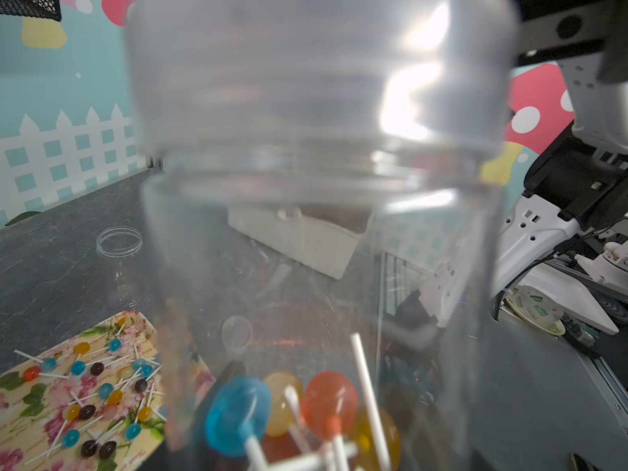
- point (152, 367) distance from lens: 36.4 cm
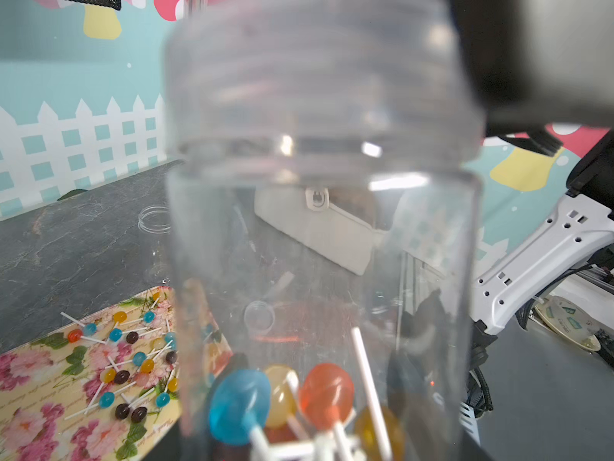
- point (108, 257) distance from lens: 48.4 cm
